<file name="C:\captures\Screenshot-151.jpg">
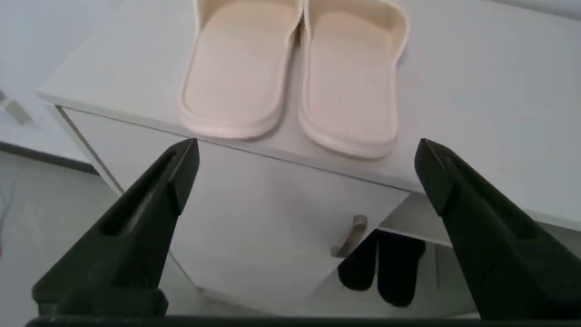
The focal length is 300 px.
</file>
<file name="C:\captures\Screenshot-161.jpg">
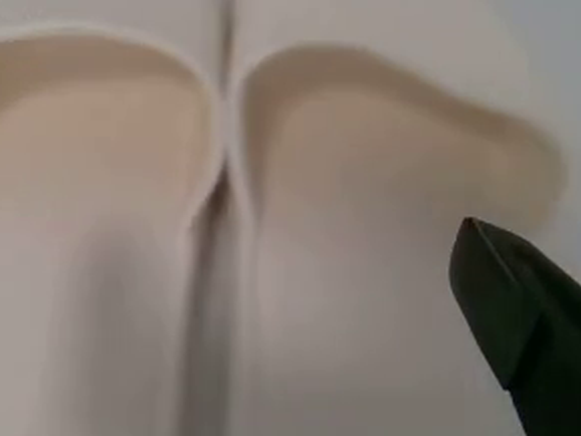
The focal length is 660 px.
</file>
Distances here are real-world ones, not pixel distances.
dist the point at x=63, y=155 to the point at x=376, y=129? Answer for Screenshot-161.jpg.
11.1cm.
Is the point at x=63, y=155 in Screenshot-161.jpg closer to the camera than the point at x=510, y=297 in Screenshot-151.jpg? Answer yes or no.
No.
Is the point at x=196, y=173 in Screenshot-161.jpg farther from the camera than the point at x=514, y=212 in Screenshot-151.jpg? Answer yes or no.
Yes.
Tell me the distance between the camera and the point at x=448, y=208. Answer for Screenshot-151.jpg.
10.4cm.
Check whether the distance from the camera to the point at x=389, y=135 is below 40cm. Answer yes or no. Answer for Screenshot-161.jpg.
Yes.
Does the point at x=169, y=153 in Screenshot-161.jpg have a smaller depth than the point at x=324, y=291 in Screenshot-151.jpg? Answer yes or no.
Yes.
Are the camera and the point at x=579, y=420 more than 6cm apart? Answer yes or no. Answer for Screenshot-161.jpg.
Yes.
